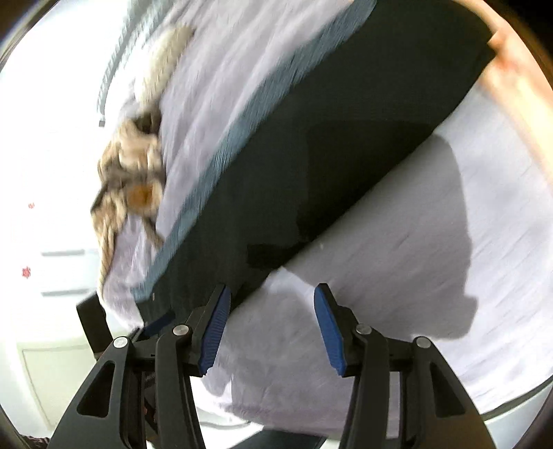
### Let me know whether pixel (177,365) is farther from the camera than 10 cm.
no

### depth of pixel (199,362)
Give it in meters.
The camera sees pixel (199,362) at a depth of 0.068 m.

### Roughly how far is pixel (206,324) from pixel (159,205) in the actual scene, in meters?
Pixel (206,324) and pixel (159,205) sit about 0.344 m from each other.

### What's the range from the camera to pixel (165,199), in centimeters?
Looking through the camera, pixel (165,199) is about 33.6 cm away.

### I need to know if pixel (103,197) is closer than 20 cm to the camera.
no

